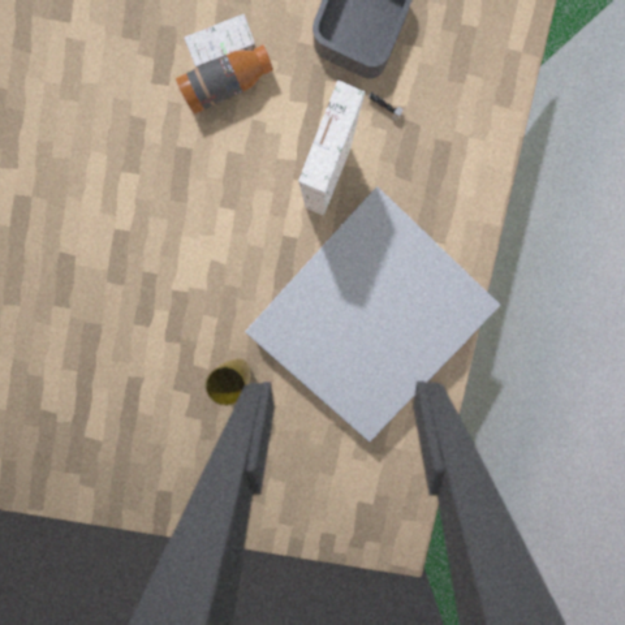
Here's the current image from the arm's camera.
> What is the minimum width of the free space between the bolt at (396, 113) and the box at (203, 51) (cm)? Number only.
15.9
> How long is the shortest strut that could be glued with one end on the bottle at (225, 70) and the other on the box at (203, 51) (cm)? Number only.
0.8
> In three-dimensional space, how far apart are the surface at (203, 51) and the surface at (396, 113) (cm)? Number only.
26.0
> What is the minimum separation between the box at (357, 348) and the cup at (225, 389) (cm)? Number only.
3.5
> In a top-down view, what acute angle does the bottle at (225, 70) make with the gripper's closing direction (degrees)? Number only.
23
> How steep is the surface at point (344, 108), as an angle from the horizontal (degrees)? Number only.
0
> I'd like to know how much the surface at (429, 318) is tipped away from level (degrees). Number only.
0
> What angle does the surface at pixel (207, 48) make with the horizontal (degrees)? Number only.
0
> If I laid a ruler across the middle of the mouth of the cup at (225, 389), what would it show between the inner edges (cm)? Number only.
4.8
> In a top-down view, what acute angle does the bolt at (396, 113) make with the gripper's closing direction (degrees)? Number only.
32
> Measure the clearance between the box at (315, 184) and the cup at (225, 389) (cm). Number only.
22.1
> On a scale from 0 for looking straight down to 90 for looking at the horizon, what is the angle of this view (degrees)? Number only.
7
